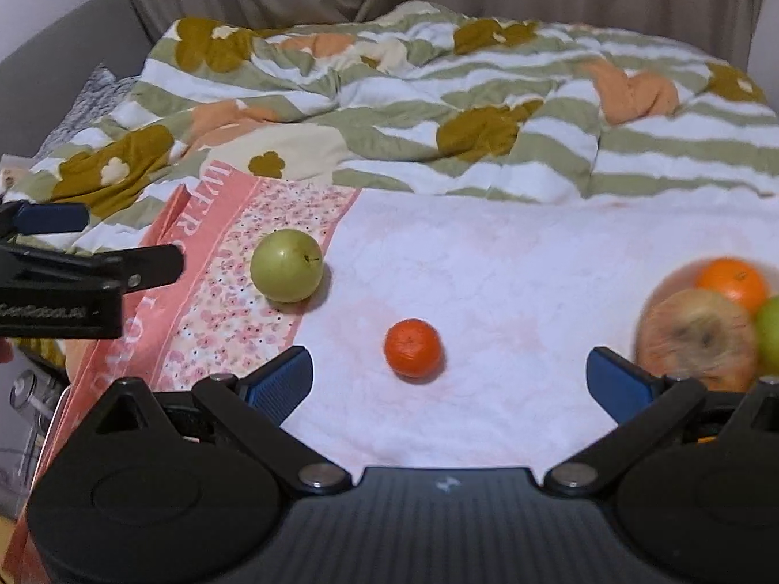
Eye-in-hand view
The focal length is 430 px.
Operator: Tell me the width of the small orange fruit at column 413, row 353 in the real world.
Robot: approximately 3.6 cm
Operator: Tell me the distance between the camera and the small orange fruit at column 413, row 353.
Robot: approximately 25.5 cm
